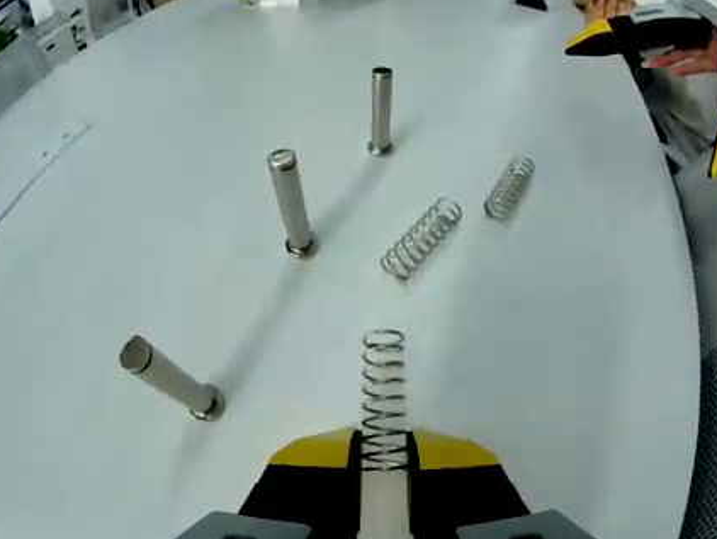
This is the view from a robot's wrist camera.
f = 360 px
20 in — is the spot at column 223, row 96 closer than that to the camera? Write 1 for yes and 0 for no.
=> 1
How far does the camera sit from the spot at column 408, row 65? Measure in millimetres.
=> 317 mm
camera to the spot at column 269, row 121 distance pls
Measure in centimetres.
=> 26 cm
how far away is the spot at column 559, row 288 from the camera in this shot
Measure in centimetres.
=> 17 cm
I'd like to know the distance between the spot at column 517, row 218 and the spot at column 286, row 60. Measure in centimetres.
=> 30 cm
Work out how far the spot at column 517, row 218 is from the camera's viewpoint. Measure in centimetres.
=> 19 cm
